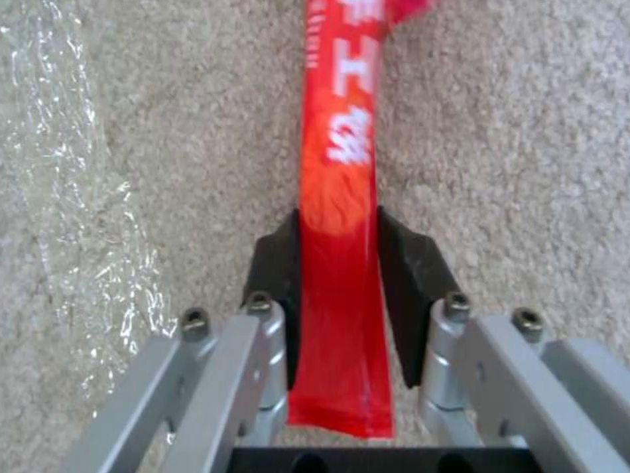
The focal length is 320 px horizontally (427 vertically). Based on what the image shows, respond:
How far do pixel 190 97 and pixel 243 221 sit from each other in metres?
0.045

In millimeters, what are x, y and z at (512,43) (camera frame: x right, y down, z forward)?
(85, -62, 138)

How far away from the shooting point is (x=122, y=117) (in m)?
0.132

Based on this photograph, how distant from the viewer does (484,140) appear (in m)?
0.137

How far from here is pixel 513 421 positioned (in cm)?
5.9

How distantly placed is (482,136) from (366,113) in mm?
60

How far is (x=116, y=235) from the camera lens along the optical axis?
0.130 metres

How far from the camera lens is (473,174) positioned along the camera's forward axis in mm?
136

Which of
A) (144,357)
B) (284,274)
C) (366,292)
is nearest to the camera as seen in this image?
(144,357)

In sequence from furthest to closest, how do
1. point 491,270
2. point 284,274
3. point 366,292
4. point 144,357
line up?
1. point 491,270
2. point 366,292
3. point 284,274
4. point 144,357

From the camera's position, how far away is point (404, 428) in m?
0.136

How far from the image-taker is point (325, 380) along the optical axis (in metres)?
0.114

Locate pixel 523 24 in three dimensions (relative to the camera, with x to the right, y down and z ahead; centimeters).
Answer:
(9.0, -6.9, 13.8)

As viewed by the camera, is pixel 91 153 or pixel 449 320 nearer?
pixel 449 320

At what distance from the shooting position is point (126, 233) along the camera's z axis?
0.427 ft

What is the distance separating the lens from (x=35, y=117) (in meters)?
0.130

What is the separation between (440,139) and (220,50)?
0.318 feet

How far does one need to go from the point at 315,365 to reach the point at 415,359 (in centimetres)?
3.9

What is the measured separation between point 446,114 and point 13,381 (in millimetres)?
193

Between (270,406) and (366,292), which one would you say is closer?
(270,406)

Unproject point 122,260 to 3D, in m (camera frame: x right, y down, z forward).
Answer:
(-0.078, 0.007, 0.129)

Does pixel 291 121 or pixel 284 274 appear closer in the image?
pixel 284 274

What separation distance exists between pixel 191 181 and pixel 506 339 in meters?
0.117
